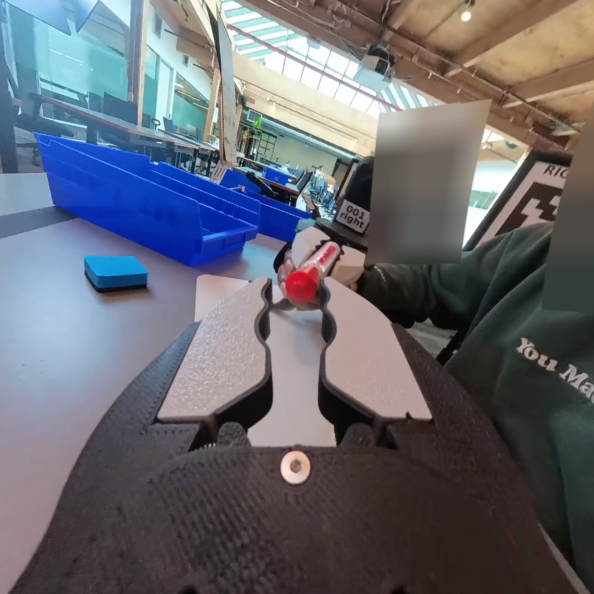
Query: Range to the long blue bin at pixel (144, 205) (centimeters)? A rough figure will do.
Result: About 36 centimeters from the camera.
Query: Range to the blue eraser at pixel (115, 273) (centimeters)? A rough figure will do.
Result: About 27 centimeters from the camera.
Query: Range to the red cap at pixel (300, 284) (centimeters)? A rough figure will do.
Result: About 15 centimeters from the camera.
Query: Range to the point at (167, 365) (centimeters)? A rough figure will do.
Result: About 8 centimeters from the camera.
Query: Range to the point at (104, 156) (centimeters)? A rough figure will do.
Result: About 46 centimeters from the camera.
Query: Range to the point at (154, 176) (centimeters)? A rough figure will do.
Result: About 55 centimeters from the camera.
